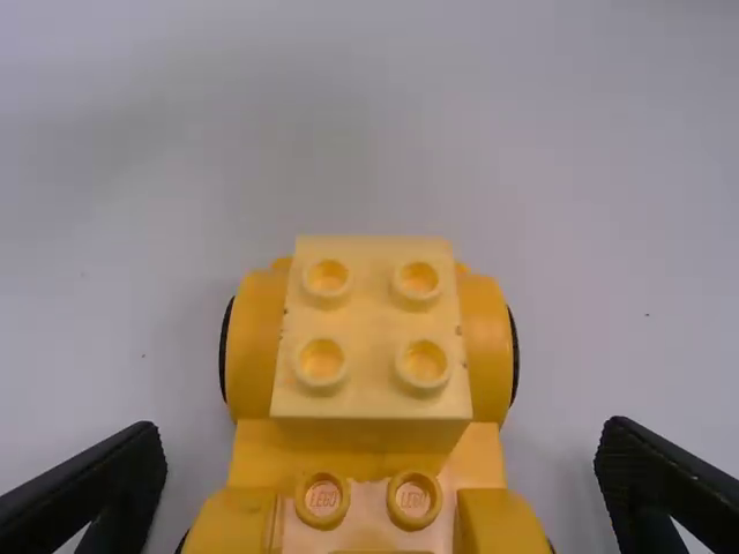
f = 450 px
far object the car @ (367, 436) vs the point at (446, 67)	the point at (446, 67)
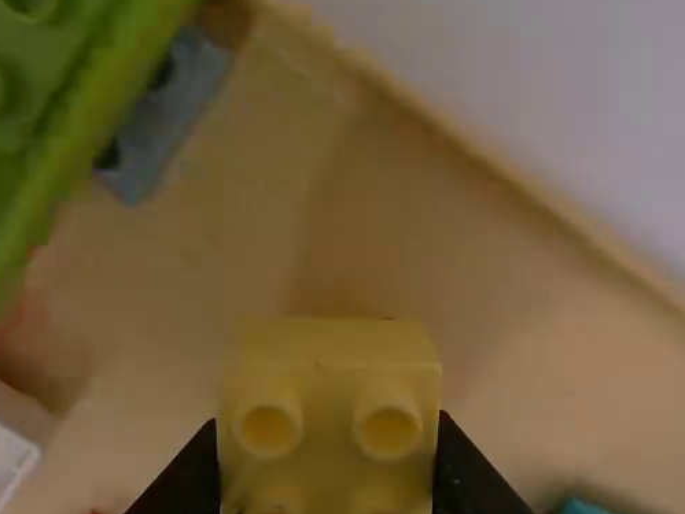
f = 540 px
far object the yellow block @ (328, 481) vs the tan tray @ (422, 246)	the tan tray
